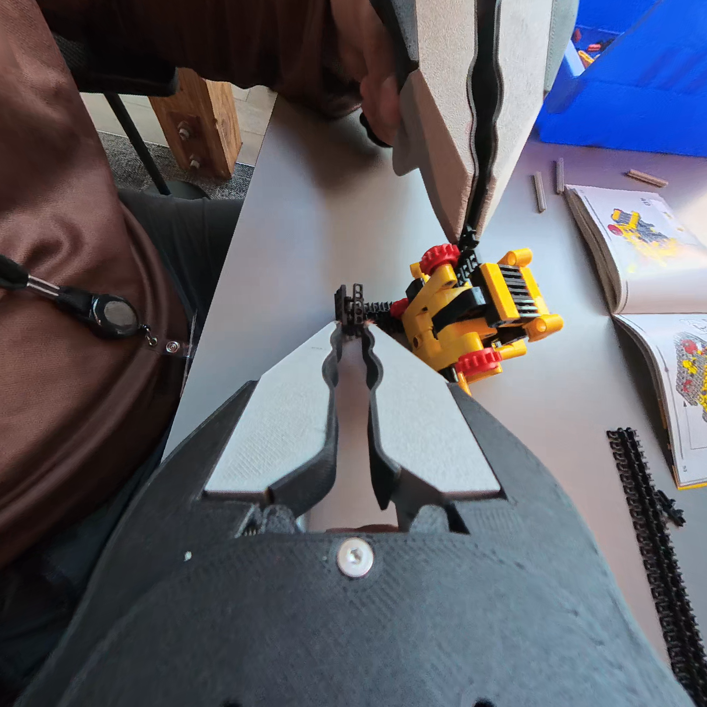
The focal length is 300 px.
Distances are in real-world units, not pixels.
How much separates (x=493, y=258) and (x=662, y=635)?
0.235 meters

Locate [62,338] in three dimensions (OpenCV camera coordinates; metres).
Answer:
(-0.179, -0.009, 0.182)

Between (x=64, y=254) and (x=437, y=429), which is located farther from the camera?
(x=64, y=254)

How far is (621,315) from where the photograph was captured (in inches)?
8.60

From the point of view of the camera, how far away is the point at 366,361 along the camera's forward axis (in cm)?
13.2

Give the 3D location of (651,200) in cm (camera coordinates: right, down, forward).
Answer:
(26.2, -13.4, 26.1)

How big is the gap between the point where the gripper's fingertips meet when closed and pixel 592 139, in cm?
30.5

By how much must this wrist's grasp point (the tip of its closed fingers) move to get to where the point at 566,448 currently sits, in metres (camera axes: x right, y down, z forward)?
(0.130, 0.072, 0.028)

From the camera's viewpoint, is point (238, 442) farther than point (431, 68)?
No

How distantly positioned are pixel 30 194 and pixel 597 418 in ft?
1.246

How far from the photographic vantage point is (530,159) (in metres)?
0.259

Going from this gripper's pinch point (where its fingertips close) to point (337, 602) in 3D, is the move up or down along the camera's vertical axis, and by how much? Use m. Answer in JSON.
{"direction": "down", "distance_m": 0.052}

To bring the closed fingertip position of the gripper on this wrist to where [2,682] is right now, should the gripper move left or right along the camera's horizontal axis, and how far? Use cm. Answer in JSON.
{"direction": "left", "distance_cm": 24.1}

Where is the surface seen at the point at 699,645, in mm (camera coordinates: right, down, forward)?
(180, 152, 154)

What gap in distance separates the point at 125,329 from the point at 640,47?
15.76 inches

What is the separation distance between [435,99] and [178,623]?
0.535ft

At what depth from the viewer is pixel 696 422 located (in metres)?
0.191

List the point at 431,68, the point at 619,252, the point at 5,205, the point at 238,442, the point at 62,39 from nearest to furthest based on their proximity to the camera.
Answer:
the point at 238,442
the point at 431,68
the point at 5,205
the point at 619,252
the point at 62,39

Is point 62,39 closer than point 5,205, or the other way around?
point 5,205

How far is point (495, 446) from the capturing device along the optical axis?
0.075m

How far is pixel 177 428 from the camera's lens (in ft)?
0.488

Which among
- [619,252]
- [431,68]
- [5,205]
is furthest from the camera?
[619,252]

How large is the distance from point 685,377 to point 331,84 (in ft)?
1.022

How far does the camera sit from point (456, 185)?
12.1cm

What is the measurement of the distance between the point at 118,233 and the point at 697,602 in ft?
1.445

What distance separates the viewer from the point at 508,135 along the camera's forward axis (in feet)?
0.397

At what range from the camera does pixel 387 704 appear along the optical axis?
0.036m
